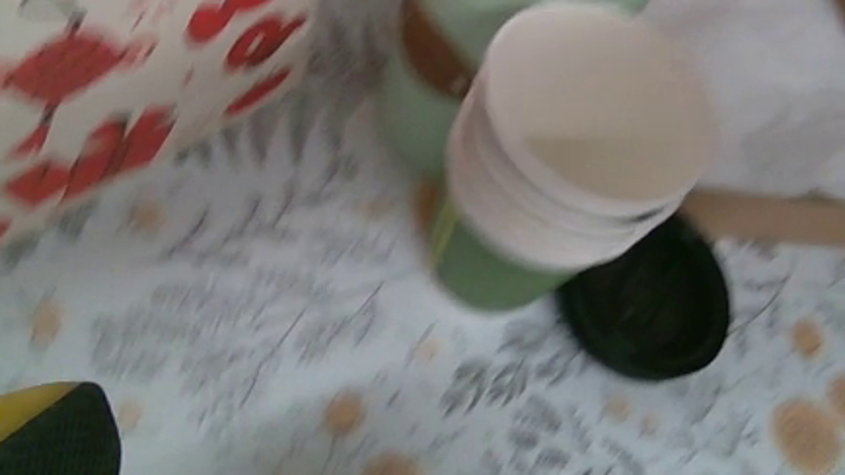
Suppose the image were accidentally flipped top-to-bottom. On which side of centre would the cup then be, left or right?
right
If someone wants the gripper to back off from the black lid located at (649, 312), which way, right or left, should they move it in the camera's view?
left
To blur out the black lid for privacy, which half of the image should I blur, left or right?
right
